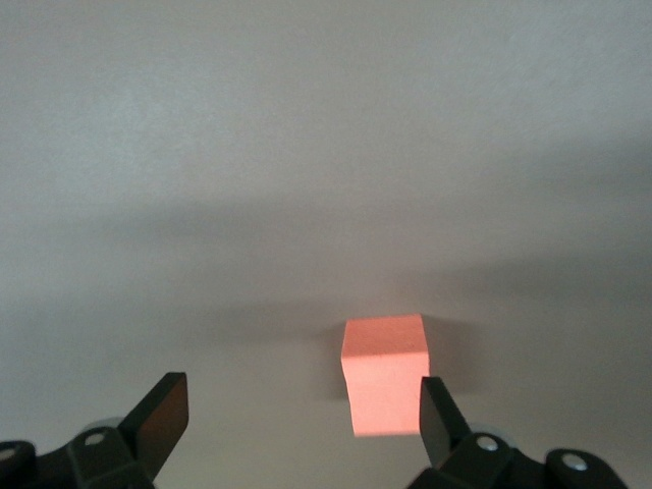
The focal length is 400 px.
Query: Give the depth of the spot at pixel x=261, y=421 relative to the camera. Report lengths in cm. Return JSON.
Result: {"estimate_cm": 35.5}
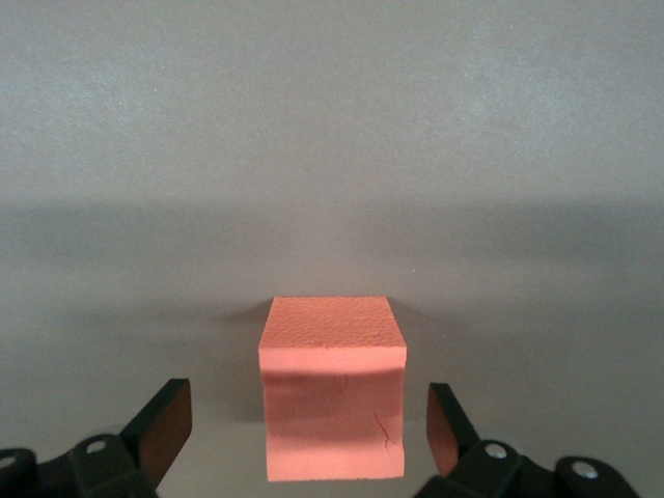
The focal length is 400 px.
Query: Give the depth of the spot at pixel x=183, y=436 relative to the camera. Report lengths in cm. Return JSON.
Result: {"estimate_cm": 14.3}
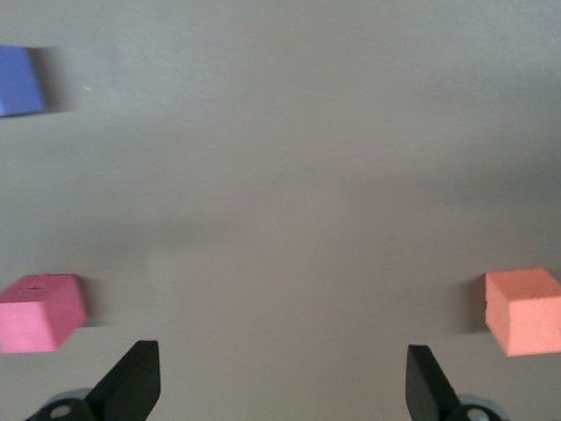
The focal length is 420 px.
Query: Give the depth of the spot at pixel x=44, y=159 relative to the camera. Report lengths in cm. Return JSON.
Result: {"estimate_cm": 44.5}
